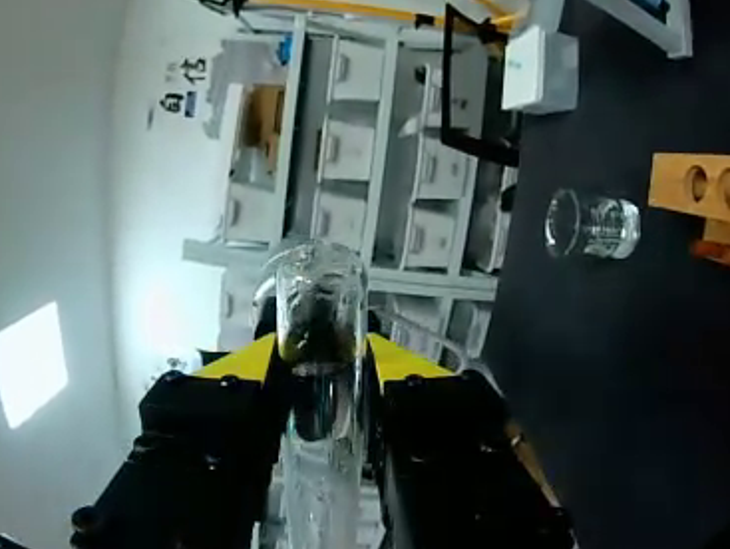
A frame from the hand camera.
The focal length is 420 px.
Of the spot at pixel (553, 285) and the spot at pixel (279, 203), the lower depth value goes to the spot at pixel (553, 285).
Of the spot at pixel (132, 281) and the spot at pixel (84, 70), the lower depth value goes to the spot at pixel (84, 70).
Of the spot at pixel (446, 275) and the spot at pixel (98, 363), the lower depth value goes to the spot at pixel (446, 275).
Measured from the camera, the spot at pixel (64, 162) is six feet away.
